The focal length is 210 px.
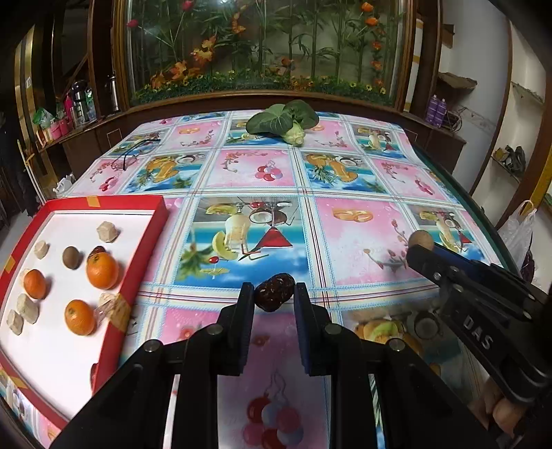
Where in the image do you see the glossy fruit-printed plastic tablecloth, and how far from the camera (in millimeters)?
(348, 241), 211 millimeters

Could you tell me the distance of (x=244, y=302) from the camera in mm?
95

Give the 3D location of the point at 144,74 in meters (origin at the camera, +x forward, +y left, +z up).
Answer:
(0.861, 0.811, 0.997)

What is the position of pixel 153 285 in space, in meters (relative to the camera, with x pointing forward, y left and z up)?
(0.165, 0.107, -0.046)

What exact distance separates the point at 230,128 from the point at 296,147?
6.57 inches

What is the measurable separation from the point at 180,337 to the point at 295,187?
0.218 metres

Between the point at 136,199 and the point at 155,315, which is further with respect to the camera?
the point at 136,199

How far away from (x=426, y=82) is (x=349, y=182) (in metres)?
1.443

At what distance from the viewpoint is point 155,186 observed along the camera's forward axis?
27.3cm

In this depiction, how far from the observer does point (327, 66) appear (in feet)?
3.091

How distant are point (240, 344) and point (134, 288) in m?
0.135

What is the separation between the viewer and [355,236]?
0.217 m

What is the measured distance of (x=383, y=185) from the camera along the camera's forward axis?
29.8cm

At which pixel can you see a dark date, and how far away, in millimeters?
(274, 292), 113 millimeters

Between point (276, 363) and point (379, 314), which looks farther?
point (379, 314)

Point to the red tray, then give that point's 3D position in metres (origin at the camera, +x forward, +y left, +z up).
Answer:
[145,255], at (0.173, 0.120, -0.021)

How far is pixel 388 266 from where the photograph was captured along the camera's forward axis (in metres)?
0.189

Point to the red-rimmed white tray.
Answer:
(65, 349)

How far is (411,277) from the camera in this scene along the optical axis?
0.590ft

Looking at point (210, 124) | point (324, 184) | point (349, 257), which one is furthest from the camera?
point (210, 124)

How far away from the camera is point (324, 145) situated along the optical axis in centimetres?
39.1
